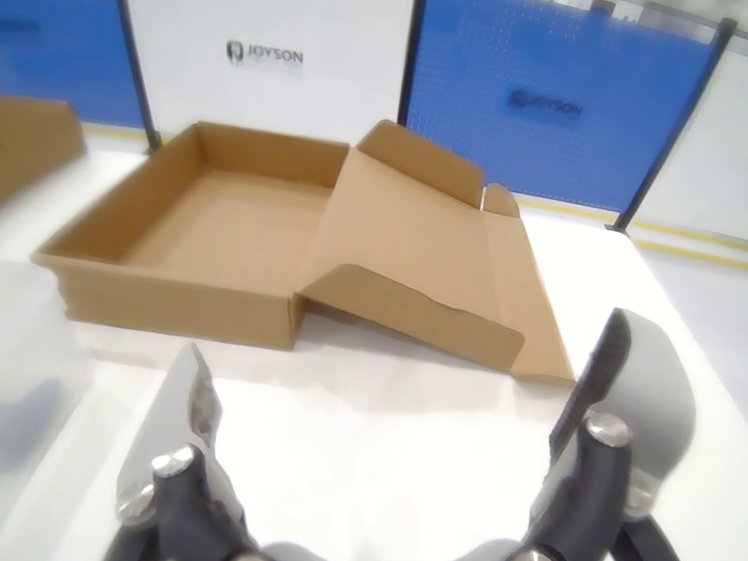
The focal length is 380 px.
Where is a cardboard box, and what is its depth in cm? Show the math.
Pixel: (231, 228)
Endpoints: (95, 206), (532, 259)
Span in the image = √((532 - 95)² + (259 - 206)²) = 440 px
True span ≈ 49.0 cm
Depth = focal length · true span / span in the image = 380 · 49.0 / 440 = 42.3 cm
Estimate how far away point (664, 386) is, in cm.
7.6
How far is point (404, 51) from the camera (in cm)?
191.6
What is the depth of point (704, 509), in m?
0.29
